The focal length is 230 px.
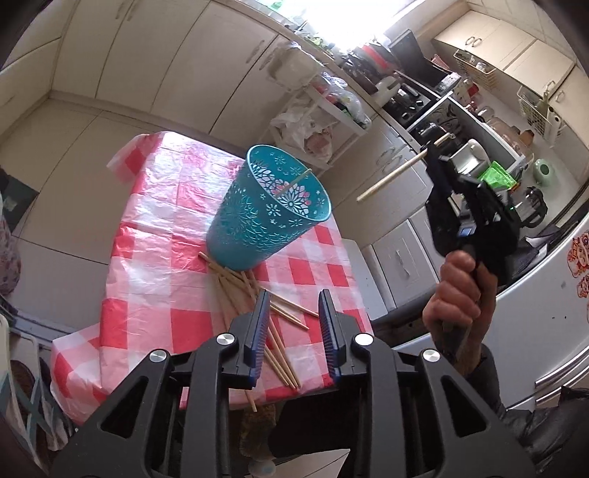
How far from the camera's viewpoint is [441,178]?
196 millimetres

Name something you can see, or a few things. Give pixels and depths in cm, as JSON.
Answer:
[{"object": "loose chopsticks", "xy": [248, 286], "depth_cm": 33.4}, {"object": "teal holder", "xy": [268, 213], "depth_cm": 24.5}]

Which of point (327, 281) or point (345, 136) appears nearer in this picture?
point (327, 281)

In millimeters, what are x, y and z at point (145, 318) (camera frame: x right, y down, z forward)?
(-171, 92, 212)

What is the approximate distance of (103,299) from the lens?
0.189 meters

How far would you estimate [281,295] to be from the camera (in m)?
0.375

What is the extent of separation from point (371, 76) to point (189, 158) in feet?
4.584

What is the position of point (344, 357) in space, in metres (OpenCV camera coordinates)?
(0.019, 0.044, 0.074)

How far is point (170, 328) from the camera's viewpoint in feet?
0.742

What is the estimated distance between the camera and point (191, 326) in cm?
24.6

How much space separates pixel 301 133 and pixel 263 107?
0.953ft

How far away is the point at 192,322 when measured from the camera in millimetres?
251

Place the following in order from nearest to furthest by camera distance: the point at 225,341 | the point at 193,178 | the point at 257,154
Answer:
the point at 225,341, the point at 257,154, the point at 193,178

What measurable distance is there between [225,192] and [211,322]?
259 mm

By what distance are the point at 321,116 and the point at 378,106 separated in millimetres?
518

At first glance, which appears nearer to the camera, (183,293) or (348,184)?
(183,293)

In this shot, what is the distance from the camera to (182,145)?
41.3 cm

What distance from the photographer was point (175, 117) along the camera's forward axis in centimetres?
97.5
